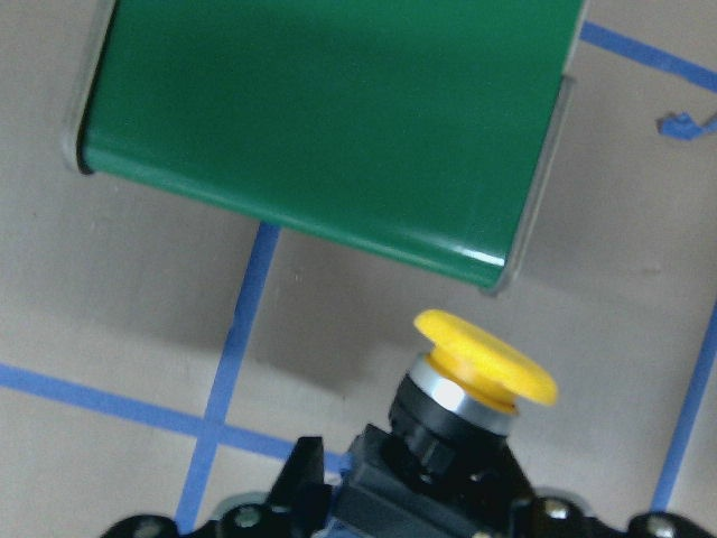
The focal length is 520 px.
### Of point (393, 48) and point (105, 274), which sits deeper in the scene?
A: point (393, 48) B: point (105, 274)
B: point (105, 274)

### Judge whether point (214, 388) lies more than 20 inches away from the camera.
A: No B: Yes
A: No

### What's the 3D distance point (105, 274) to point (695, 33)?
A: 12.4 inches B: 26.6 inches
A: 12.4 inches

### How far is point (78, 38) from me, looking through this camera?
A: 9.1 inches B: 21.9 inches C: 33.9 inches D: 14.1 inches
A: 9.1 inches

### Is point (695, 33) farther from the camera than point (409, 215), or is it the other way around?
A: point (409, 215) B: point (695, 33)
B: point (695, 33)

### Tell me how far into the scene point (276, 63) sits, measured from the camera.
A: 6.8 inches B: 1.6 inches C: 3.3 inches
A: 6.8 inches

